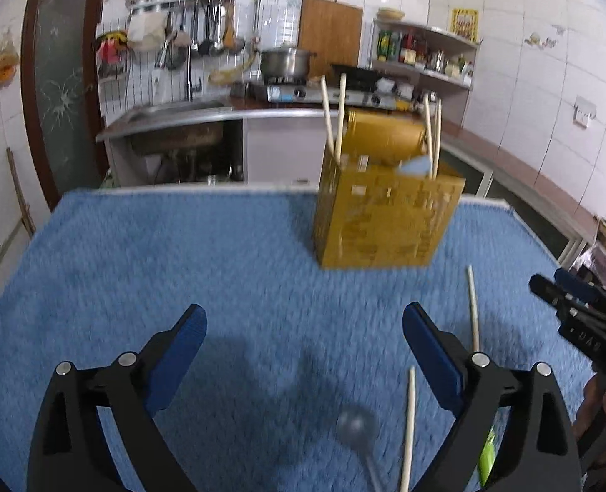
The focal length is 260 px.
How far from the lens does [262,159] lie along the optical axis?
1.099 meters

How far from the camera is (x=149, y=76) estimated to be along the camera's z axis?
1011 mm

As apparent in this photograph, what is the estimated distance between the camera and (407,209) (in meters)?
0.253

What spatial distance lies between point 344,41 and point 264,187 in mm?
1501

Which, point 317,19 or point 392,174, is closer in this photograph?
point 392,174

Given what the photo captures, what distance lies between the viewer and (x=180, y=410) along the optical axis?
158 millimetres

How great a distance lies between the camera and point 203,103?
1031 millimetres

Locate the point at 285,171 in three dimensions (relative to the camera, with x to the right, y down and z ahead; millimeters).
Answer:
(-86, -354, 1195)

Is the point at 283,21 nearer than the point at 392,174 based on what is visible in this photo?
No

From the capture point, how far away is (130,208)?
1.145 feet

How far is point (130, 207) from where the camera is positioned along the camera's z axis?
0.351 meters

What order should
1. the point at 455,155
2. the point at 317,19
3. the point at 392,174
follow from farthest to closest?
the point at 317,19
the point at 455,155
the point at 392,174

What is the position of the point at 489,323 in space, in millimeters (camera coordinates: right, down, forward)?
(233, 99, 249)

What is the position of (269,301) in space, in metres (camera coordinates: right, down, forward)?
(-0.034, 0.056, 0.256)

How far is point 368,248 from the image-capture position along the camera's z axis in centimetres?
28.5

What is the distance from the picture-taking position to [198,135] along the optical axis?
37.23 inches

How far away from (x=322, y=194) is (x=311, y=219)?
0.271ft

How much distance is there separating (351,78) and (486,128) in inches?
37.94

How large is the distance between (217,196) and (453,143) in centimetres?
111.8

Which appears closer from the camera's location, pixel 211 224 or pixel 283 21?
pixel 211 224

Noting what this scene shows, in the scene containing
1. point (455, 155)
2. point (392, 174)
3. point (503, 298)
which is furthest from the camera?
point (455, 155)

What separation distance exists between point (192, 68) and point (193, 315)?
4.844 feet

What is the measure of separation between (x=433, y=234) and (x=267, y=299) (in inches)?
8.15
